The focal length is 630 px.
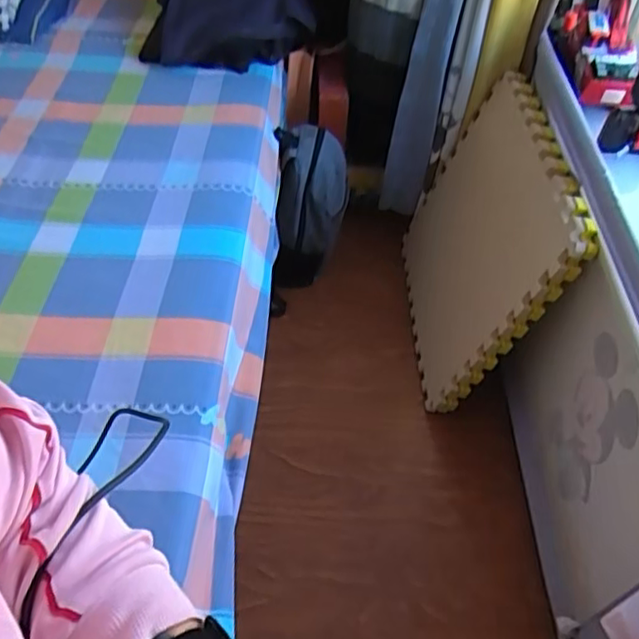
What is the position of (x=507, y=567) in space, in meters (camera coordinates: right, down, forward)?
(0.384, 0.506, 1.345)

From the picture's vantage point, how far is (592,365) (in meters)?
1.160

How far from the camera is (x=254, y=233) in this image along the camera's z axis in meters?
1.244

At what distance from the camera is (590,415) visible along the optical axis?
3.796 ft

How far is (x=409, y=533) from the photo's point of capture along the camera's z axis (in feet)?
4.464

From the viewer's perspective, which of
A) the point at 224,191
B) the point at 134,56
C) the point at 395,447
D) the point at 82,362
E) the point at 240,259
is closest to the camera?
the point at 82,362

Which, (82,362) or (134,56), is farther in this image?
(134,56)

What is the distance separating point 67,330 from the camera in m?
1.057

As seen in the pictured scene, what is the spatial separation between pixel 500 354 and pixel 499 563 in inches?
17.00

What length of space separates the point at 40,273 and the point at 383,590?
917 mm

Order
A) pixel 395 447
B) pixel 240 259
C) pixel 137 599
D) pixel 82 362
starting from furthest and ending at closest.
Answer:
1. pixel 395 447
2. pixel 240 259
3. pixel 82 362
4. pixel 137 599

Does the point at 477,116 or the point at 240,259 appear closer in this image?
the point at 240,259

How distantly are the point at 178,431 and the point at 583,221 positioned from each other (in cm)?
80.0

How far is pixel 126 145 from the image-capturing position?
136.3 cm

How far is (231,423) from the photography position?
1.061 meters

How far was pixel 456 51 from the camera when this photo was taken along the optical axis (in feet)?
4.946

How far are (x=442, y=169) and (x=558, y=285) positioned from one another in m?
0.648

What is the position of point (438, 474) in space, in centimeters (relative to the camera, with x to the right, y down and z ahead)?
(26.8, 35.0, 146.8)

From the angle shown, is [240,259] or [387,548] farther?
[387,548]

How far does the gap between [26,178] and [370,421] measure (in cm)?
96.1

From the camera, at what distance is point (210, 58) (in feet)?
5.459

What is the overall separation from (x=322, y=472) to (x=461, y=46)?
41.61 inches

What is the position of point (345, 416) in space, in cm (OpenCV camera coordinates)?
(6.2, 23.4, 155.4)
